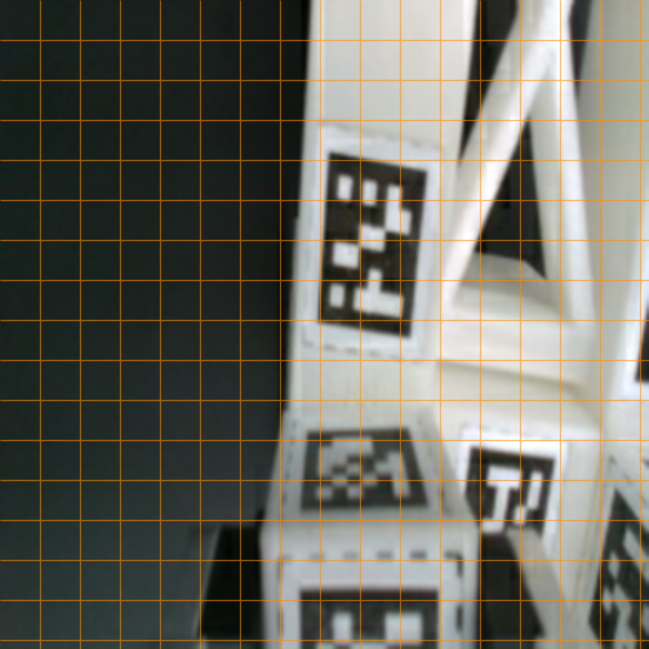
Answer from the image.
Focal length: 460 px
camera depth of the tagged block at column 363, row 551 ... 6.6 centimeters
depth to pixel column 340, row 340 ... 9.3 centimeters
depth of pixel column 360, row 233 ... 9.0 centimeters
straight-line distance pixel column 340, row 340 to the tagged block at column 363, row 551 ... 3.2 centimeters
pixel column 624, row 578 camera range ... 9.8 centimeters
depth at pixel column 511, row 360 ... 10.6 centimeters
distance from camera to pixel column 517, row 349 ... 10.6 centimeters
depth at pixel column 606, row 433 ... 10.2 centimeters
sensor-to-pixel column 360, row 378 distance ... 9.5 centimeters
